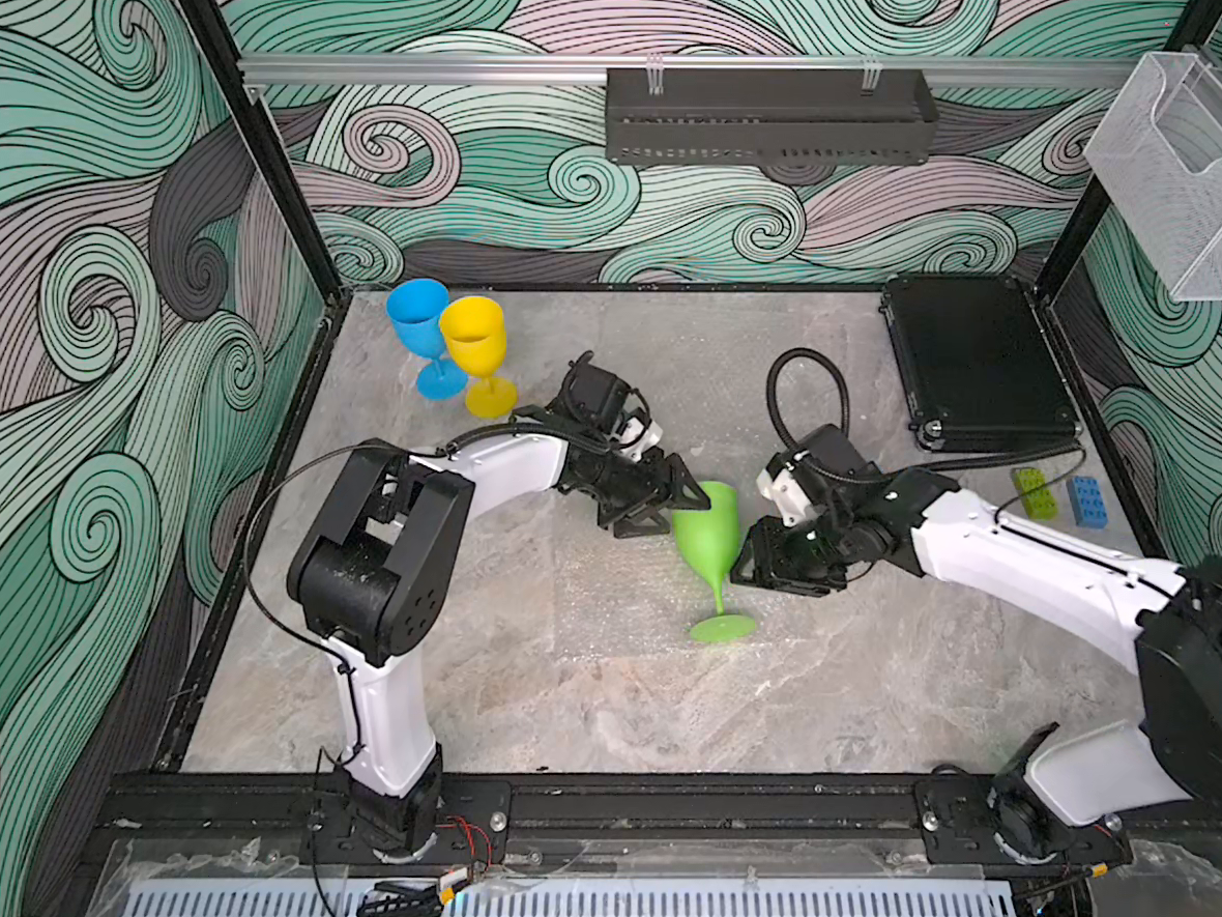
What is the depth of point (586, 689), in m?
0.837
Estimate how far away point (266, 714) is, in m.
0.823
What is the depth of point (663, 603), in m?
0.898
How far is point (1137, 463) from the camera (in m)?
1.059
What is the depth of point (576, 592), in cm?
90.5
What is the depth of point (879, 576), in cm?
92.3
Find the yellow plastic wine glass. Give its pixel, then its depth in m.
(473, 326), 1.020 m
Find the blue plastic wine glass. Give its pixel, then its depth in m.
(417, 307), 0.992 m
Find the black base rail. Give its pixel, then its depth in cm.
(718, 805), 76.4 cm
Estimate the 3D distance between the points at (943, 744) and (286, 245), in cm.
110.0
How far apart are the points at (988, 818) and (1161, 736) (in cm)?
36.4
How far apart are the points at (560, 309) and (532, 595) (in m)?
0.477
